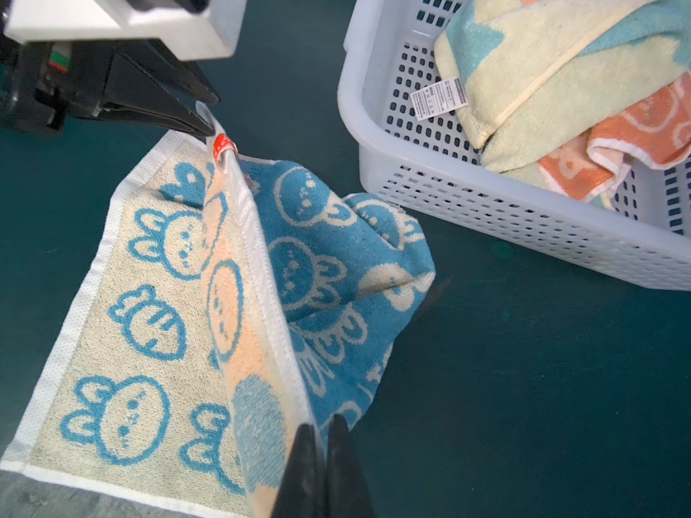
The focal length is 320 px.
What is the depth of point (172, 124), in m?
0.196
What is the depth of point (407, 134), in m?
0.293
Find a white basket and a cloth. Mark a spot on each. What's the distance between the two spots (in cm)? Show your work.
White basket: pixel (578, 225), depth ≈ 18.1 cm
Cloth: pixel (234, 322), depth ≈ 14.6 cm
Difference across the image ≈ 19.4 cm
Depth difference = 18.1 - 14.6 = 3.5 cm
Distance = sqrt(difference across the image^2 + depth difference^2) = sqrt(19.4^2 + 3.5^2) = 19.7 cm
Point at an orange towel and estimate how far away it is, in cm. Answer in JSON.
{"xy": [656, 131], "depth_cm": 24.6}
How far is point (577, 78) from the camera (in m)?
0.240
